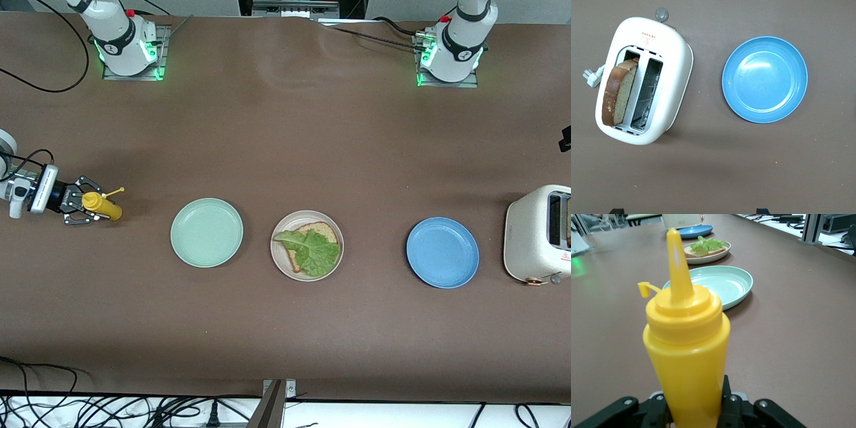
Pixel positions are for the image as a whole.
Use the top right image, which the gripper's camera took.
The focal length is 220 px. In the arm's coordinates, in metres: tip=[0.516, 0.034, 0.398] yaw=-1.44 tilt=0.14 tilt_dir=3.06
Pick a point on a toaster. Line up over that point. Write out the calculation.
Toaster: pixel (669, 57)
Where the gripper would land: (705, 116)
Gap right in the image ≈ -0.055 m
Gap up in the image ≈ 0.130 m
Image right, in the arm's axes = (cos(yaw), sin(yaw)) = (cos(-1.44), sin(-1.44)) = (0.130, -0.991)
Image up, in the arm's axes = (-sin(yaw), cos(yaw)) = (0.991, 0.130)
Move = gap right × image right + gap up × image up = -0.055 × (0.130, -0.991) + 0.130 × (0.991, 0.130) = (0.122, 0.071) m
Goal = tip + move = (0.516, 0.034) + (0.122, 0.071) = (0.638, 0.105) m
Distance to move = √(0.122² + 0.071²) = 0.141 m
Lined up already (within 0.02 m)? 0.141 ≥ 0.02, so no
